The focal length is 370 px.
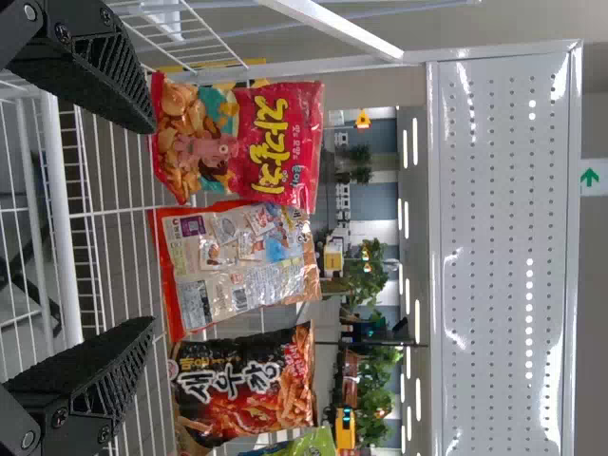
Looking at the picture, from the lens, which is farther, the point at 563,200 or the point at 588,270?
the point at 588,270

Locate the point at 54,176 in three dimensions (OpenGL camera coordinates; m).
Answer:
(-0.207, 0.040, -0.308)

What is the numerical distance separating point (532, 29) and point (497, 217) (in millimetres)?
1252

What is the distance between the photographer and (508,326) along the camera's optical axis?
1.683ft

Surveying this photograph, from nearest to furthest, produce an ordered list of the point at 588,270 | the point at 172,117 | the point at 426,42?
the point at 172,117, the point at 426,42, the point at 588,270

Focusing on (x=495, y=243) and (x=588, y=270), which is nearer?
(x=495, y=243)

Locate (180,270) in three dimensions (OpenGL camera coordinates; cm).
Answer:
(-15.1, -5.7, -46.0)

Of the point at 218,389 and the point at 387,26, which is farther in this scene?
the point at 387,26

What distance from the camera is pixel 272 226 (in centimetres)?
50.8

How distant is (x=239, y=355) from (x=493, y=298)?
355 mm

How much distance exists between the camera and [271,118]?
0.460 meters

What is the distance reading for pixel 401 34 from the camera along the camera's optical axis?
1.428 metres

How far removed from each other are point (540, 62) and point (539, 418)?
0.486 m

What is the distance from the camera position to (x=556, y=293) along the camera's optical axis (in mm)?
501

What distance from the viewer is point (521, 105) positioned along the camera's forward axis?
48.1 cm

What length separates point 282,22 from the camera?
1482mm

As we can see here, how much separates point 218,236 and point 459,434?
44.8 centimetres

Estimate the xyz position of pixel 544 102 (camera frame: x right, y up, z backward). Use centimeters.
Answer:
(31.2, 15.8, -47.7)

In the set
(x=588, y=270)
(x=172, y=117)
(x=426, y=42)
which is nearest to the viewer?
(x=172, y=117)

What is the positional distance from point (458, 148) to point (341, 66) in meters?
0.193

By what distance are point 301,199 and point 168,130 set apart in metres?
0.188

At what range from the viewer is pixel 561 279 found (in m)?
0.499

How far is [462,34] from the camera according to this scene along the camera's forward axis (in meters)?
1.395
